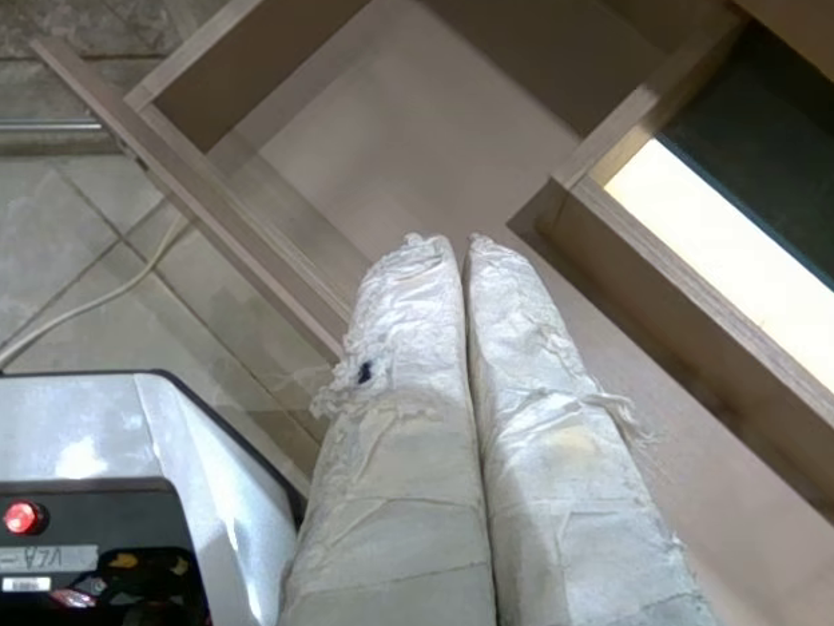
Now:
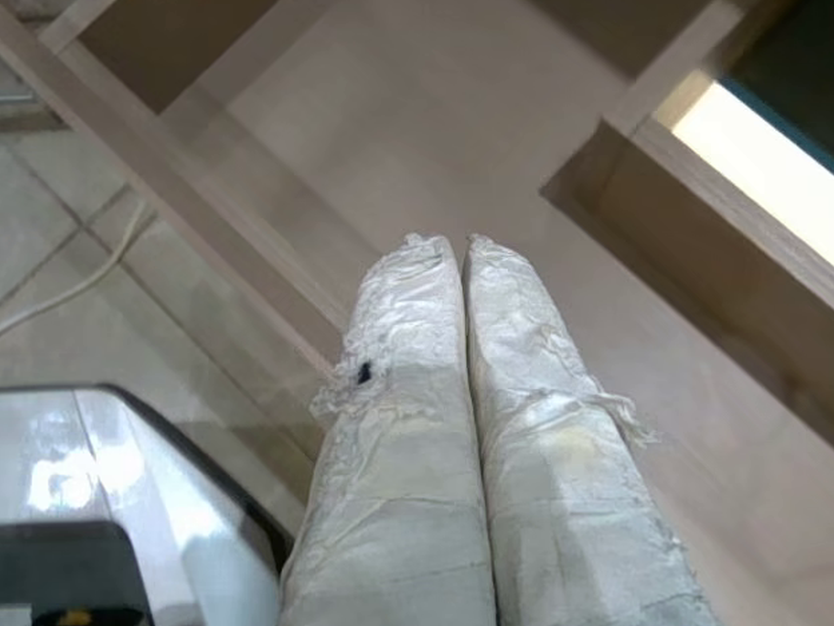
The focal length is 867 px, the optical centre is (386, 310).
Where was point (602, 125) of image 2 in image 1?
[550, 179]
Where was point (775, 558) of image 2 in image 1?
[680, 512]
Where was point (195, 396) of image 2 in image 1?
[217, 385]
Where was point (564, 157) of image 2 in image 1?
[524, 199]
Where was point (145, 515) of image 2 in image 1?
[189, 476]
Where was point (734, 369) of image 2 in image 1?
[653, 367]
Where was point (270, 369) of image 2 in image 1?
[281, 363]
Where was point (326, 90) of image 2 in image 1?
[339, 138]
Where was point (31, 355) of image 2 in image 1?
[76, 347]
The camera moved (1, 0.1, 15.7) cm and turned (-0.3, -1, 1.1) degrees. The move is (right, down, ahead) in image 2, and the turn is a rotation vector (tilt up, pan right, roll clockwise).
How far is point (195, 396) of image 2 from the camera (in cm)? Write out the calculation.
Match in image 1: (217, 385)
Lens distortion: small
Without the rotation = (217, 385) rotated by (0.3, 1, -1.1) degrees = (234, 383)
Disparity in x = 234 - 195 = 39 px
Pixels from centre = 234 - 386 = -152 px
Depth = (focal length · move right - pixels from centre · move ahead) / disparity = (867 · 1 - (-152) · 15.7) / 39 = (867 - (-2386.4)) / 39 = 3253.4 / 39 = 83.4 cm
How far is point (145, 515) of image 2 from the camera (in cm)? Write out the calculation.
Match in image 1: (189, 476)
Lens distortion: small
Without the rotation = (189, 476) rotated by (0.3, 1, -1.1) degrees = (208, 474)
Disparity in x = 208 - 145 = 63 px
Pixels from centre = 208 - 386 = -178 px
Depth = (focal length · move right - pixels from centre · move ahead) / disparity = (867 · 1 - (-178) · 15.7) / 63 = (867 - (-2794.6)) / 63 = 3661.6 / 63 = 58.1 cm
